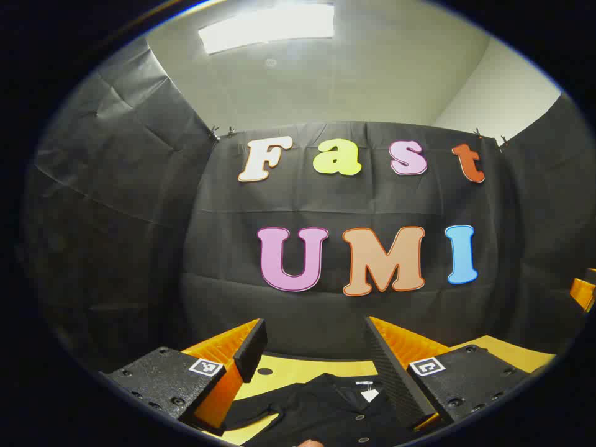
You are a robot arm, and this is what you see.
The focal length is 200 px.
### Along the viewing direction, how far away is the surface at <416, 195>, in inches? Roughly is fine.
29 in

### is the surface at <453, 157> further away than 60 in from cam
no

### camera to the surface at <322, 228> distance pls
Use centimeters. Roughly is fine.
79 cm

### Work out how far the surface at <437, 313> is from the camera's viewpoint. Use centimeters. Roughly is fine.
56 cm

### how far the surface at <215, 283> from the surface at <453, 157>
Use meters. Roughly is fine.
1.37 m

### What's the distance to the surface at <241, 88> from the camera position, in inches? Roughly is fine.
67 in

